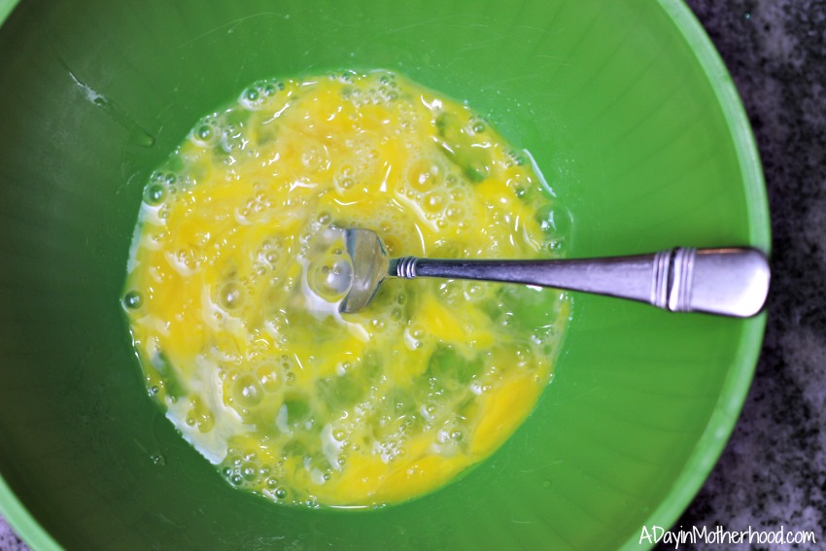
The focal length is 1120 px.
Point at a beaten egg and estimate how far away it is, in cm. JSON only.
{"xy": [291, 273], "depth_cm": 37.7}
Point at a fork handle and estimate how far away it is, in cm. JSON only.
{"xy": [630, 276], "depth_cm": 30.0}
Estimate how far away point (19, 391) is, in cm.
32.7
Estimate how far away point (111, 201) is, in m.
0.360
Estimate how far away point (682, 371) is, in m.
0.322
